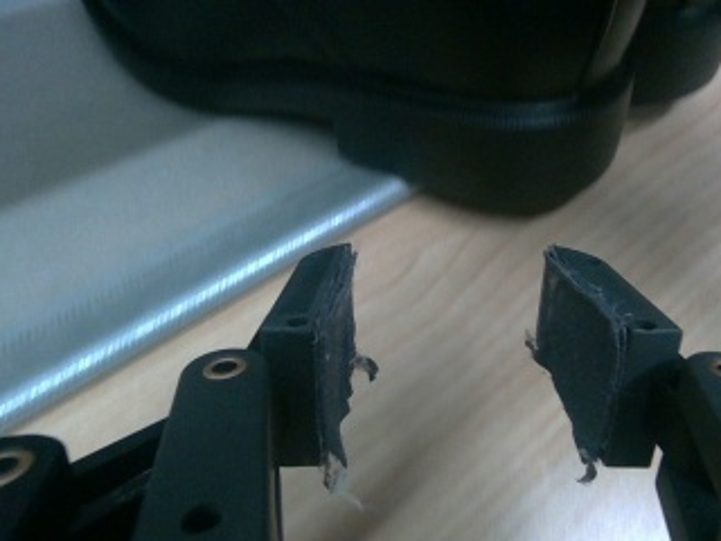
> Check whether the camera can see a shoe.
yes
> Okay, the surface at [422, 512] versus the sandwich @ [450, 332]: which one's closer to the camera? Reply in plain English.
I can't answer that: there isn't a sandwich in the photo.
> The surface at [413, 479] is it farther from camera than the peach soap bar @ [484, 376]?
I can't tell, because I don't see any peach soap bar.
